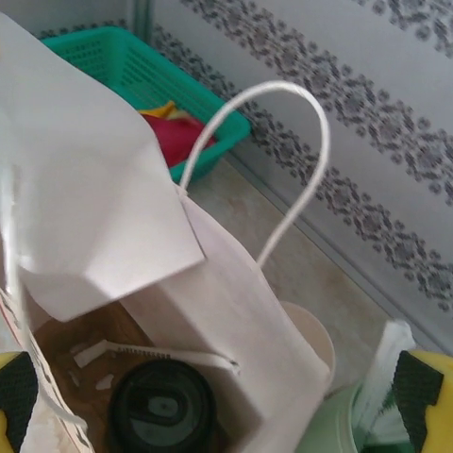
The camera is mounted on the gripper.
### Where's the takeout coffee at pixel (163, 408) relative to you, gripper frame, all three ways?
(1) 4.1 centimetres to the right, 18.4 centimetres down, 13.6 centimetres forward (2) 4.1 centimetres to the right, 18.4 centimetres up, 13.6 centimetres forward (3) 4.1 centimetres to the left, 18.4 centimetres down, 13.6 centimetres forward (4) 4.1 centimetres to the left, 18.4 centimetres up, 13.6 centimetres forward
3

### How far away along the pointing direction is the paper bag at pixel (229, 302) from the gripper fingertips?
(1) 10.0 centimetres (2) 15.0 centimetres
2

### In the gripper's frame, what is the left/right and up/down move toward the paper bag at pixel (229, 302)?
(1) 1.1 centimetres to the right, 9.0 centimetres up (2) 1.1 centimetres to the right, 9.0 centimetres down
2

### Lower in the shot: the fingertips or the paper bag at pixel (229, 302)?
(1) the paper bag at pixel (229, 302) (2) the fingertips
2

